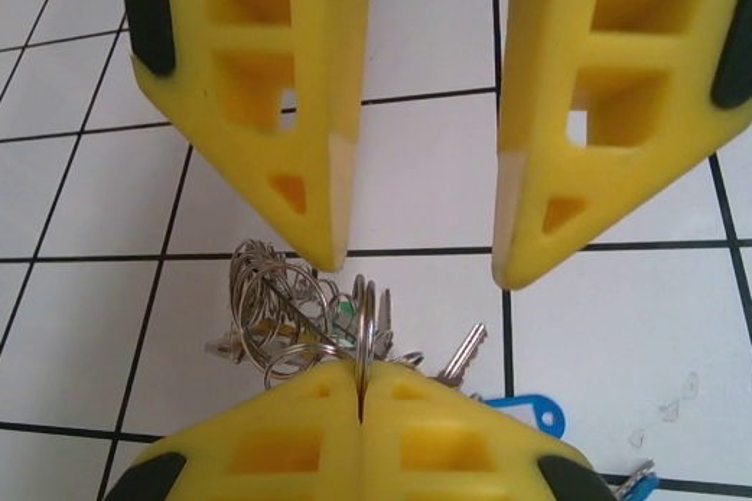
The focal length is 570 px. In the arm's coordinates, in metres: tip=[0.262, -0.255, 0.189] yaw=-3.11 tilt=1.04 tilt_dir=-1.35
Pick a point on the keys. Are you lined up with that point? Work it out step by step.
Keys: pixel (462, 354)
Spot straight below the gripper: (485, 477)
Error right in the picture ≈ -0.004 m
Error up in the picture ≈ 0.051 m
Picture right, in the arm's axes = (cos(yaw), sin(yaw)) = (cos(-3.11), sin(-3.11)) = (-1.000, -0.032)
Picture up, in the arm's axes = (-sin(yaw), cos(yaw)) = (0.032, -1.000)
Move = error right × picture right + error up × picture up = -0.004 × (-1.000, -0.032) + 0.051 × (0.032, -1.000) = (0.006, -0.051) m
Goal = tip + move = (0.262, -0.255) + (0.006, -0.051) = (0.268, -0.306) m
Distance to move = √(0.006² + (-0.051)²) = 0.051 m
Lined up (within 0.02 m)? 0.051 ≥ 0.02, so no
